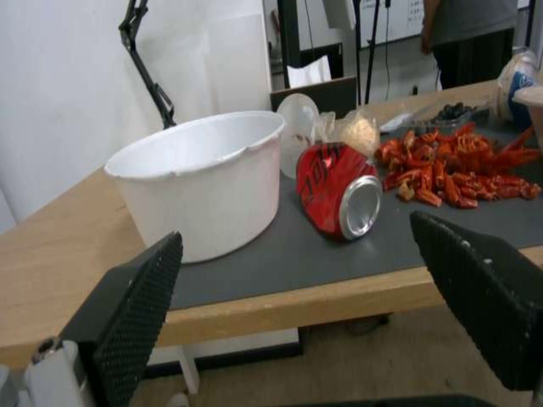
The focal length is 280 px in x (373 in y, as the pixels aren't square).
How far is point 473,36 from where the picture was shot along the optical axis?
1181 millimetres

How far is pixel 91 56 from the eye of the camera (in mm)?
803

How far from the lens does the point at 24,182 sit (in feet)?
3.07

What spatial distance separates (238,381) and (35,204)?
2.959ft

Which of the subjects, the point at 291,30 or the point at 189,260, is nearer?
the point at 189,260

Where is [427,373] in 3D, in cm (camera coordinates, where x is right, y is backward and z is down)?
(59.9, -102.3, 47.9)

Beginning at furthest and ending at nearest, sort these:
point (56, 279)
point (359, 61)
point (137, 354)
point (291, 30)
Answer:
point (359, 61) > point (291, 30) > point (56, 279) > point (137, 354)

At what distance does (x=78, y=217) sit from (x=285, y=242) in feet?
1.39

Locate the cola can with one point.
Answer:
(339,189)

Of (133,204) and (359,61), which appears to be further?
(359,61)

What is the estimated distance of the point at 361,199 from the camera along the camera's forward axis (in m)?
0.30

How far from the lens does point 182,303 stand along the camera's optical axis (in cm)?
28.8

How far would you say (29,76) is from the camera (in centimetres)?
82.1

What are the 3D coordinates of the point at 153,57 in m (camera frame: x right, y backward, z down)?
(-0.346, -0.806, -0.328)

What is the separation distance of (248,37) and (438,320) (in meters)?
1.17

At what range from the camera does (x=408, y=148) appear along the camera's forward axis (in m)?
0.44

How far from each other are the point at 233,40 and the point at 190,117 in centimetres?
22.1

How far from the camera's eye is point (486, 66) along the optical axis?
1.22 metres
